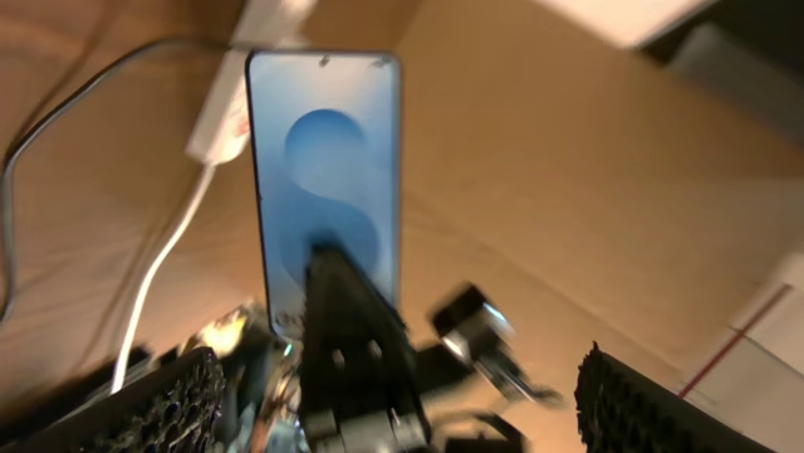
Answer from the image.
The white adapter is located 38.7 cm from the end effector's fingertips.
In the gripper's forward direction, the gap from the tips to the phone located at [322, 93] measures 13.8 cm.
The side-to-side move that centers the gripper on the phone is 4.0 cm left.
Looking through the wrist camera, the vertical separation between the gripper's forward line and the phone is 4.3 cm up.
